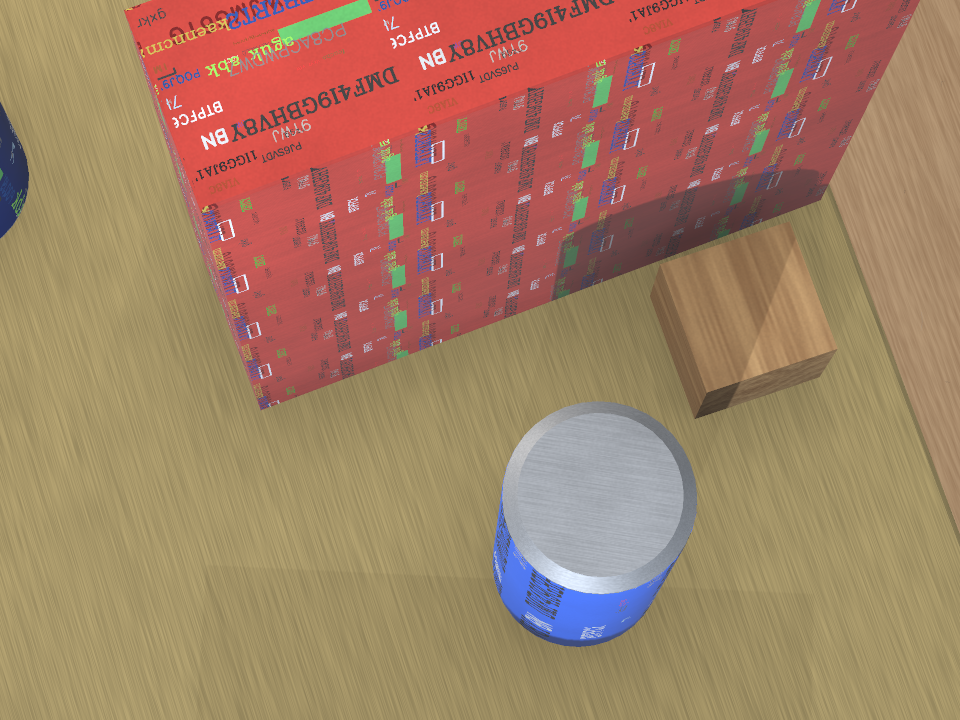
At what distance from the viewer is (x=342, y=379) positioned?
917 millimetres

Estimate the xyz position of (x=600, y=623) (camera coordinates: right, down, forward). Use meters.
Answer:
(0.035, 0.077, 0.840)

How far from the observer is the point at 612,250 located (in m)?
0.887

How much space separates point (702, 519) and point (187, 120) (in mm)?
288

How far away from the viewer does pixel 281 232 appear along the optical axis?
72.3cm

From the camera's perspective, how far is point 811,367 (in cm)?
89.7

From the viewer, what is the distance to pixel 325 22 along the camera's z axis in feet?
2.259

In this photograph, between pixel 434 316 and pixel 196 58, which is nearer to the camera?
pixel 196 58

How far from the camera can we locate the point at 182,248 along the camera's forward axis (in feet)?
3.040

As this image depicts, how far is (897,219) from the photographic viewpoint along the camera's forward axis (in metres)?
1.802

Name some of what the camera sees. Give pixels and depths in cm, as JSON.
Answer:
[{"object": "can", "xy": [591, 522], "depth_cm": 77.4}, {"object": "box", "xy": [483, 151], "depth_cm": 72.2}]

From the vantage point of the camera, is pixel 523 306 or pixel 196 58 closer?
pixel 196 58

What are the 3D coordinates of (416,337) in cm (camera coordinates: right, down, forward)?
(-2.0, -0.7, 89.9)

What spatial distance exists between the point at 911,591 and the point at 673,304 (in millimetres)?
121

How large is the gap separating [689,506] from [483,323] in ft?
0.521

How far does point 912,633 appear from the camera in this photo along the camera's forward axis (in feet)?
2.966

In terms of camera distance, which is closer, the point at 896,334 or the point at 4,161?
the point at 4,161

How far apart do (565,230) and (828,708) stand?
180mm
